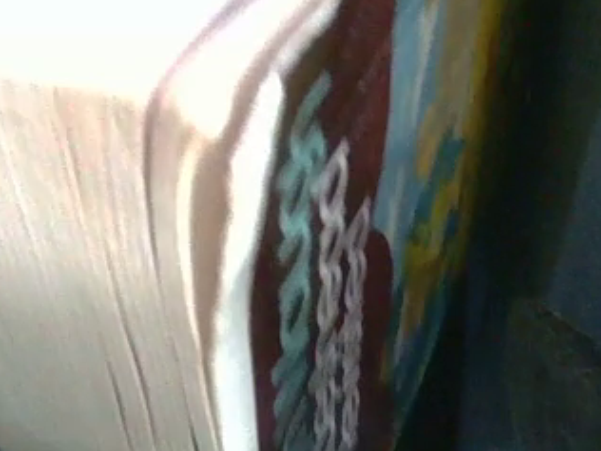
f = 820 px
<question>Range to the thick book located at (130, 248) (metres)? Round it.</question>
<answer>~0.06 m.</answer>
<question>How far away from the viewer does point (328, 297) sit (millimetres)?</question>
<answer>~86 mm.</answer>
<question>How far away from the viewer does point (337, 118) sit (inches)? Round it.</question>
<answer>~3 in.</answer>
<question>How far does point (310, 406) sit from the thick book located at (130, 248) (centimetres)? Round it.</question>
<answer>~4 cm.</answer>
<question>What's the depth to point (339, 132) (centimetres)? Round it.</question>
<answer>~7 cm.</answer>
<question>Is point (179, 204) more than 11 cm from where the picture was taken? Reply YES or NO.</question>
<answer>NO.</answer>
